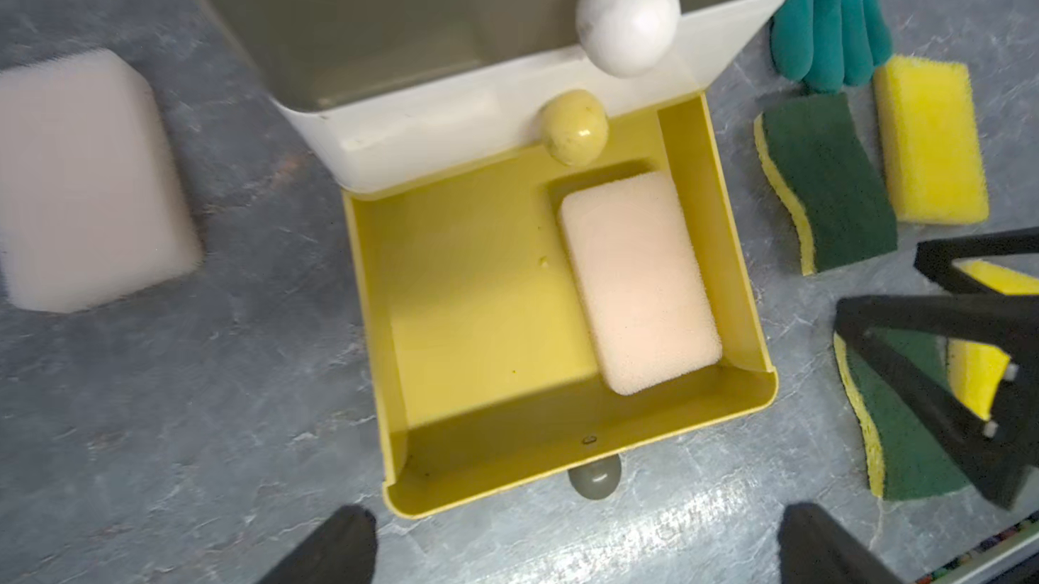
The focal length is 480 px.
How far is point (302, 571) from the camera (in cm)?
7.7
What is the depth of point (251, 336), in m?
0.26
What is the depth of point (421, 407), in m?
0.27
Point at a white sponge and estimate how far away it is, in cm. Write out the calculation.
Location: (60, 125)
Endpoints: (43, 63), (112, 299)
Apparent size = √((112 − 43)² + (299 − 63)²) = 246 px
True size ≈ 11.4 cm
Depth = focal length × true size ÷ apparent size = 480 × 11.4 ÷ 246 = 22.2 cm
